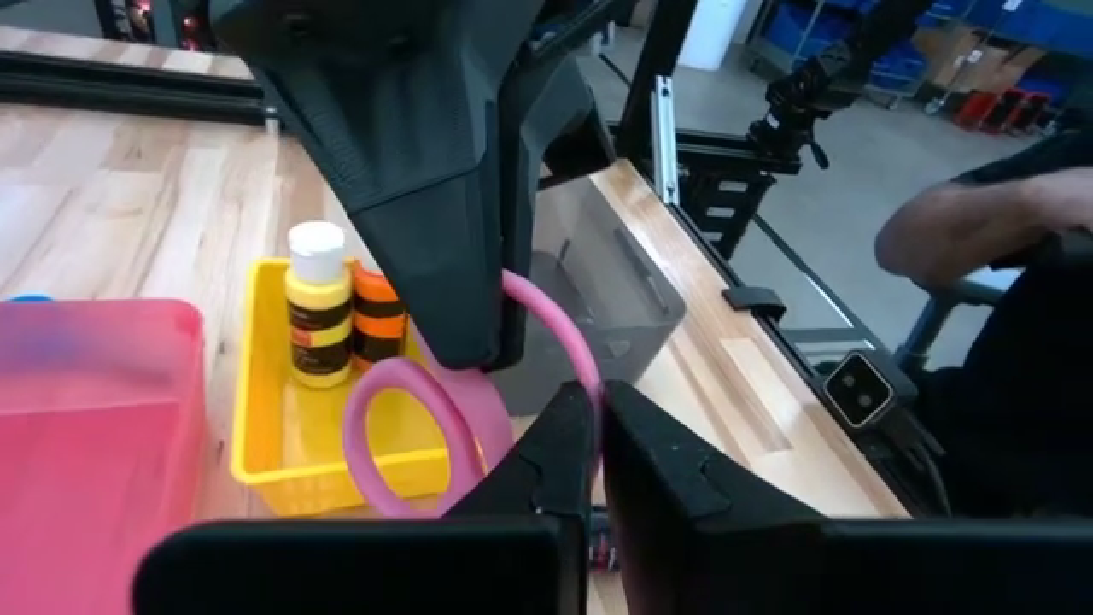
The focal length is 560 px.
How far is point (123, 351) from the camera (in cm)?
28.2
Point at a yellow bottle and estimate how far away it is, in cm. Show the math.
Location: (316, 275)
Edge pixels: (289, 304), (350, 304)
Apparent span = 350 - 289 = 61 px
Real span ≈ 3.1 cm
Depth = focal length * real span / apparent span = 560 * 3.1 / 61 = 28.5 cm
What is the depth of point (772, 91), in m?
0.776
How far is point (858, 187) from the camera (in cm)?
304.8
